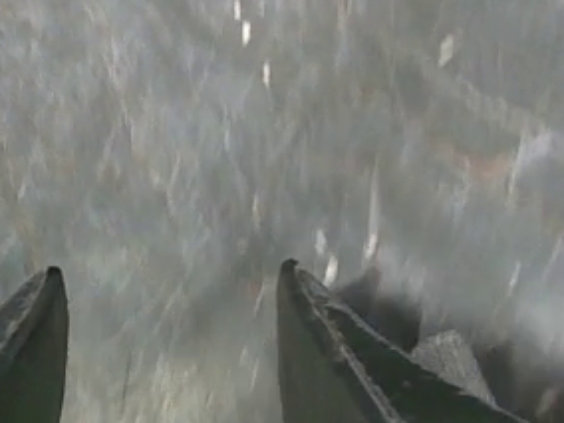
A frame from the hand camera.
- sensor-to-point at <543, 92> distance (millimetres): 132
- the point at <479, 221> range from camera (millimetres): 136
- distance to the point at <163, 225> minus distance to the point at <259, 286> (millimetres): 27
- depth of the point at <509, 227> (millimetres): 132
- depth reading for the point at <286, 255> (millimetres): 166
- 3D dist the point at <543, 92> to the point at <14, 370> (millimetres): 85
